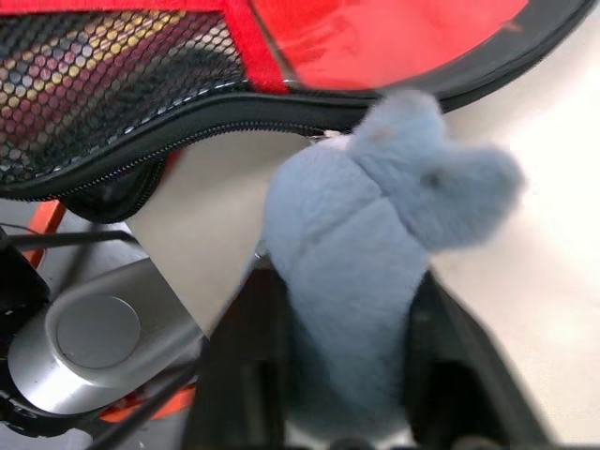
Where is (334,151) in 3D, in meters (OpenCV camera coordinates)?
(0.008, -0.015, 0.075)

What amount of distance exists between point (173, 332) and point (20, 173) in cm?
21.3

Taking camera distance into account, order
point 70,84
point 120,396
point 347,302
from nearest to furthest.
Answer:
point 347,302
point 70,84
point 120,396

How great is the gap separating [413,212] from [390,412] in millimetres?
37

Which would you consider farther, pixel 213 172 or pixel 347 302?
pixel 213 172

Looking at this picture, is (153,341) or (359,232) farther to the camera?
(153,341)

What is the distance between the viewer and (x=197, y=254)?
0.170m

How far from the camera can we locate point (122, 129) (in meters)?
0.135

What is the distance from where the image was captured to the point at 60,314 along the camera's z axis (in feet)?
0.878

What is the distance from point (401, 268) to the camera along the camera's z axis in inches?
2.54

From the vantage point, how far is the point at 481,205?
65 millimetres

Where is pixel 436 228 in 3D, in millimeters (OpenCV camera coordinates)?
(25, 1, 66)

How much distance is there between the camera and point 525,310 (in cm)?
16.4

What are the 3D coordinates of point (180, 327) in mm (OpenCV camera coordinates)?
(-100, 90, 322)

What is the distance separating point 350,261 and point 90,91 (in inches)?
4.82

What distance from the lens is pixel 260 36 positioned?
0.435ft

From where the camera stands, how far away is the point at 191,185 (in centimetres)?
16.9

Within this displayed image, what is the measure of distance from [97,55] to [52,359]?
0.742ft

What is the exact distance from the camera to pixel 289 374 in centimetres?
6.9

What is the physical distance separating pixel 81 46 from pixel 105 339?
219 mm

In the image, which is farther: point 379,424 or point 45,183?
point 45,183

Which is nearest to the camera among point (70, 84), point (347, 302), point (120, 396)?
point (347, 302)

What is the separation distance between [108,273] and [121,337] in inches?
2.58
